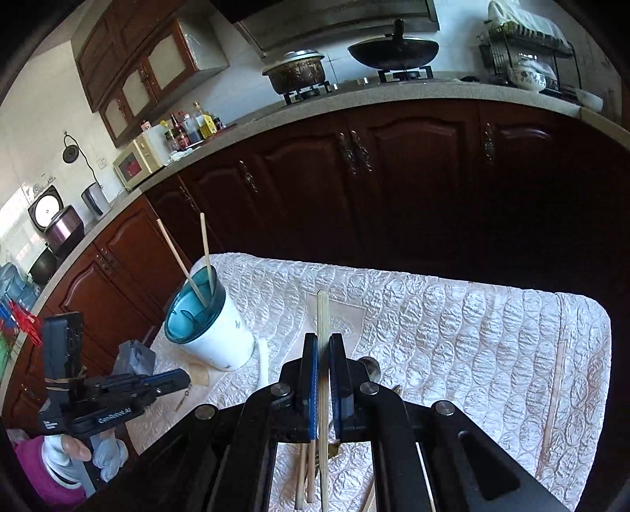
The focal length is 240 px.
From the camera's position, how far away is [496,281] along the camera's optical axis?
2.702 feet

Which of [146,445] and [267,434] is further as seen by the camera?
[146,445]

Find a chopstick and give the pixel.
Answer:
(322, 335)

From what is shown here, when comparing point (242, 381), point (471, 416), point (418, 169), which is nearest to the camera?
point (471, 416)

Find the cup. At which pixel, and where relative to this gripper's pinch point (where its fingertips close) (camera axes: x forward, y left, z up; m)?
[209,319], offset (0.167, 0.143, -0.015)

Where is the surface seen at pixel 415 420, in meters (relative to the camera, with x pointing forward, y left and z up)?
(0.067, -0.033, -0.047)

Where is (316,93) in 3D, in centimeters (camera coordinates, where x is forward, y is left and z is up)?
(76.4, 0.0, 74.9)

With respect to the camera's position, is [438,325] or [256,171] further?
[256,171]

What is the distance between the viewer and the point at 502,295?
0.803 ft

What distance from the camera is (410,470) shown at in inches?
1.70

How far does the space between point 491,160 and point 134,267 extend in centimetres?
165.7

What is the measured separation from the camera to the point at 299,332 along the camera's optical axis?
1.233 ft

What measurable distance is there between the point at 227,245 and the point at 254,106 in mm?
831

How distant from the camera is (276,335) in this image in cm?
38.9

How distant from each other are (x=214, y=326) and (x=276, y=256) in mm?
879

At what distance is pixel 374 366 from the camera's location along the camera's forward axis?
28.5 cm

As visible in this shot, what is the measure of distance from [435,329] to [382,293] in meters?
0.087

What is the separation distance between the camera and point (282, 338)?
379 mm

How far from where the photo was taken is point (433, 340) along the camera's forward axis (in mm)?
279
